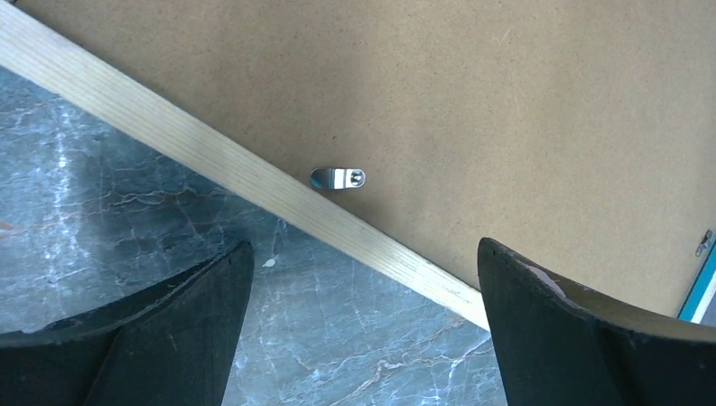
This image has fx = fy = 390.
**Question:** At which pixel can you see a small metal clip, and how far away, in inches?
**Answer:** (338,178), 6 inches

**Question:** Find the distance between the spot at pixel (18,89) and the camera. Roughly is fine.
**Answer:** about 5 inches

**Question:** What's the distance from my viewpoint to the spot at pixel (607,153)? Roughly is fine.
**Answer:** about 9 inches

